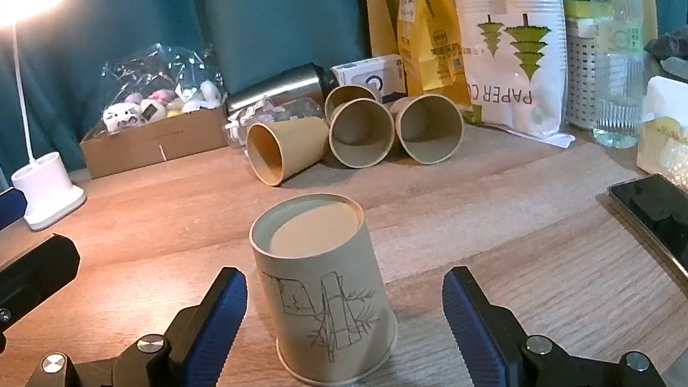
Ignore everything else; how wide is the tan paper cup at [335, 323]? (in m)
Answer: 0.055 m.
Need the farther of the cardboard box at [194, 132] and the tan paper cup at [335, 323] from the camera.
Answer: The cardboard box.
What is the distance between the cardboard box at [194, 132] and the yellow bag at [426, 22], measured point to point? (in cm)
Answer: 37.7 cm.
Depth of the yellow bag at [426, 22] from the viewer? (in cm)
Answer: 46.8 cm.
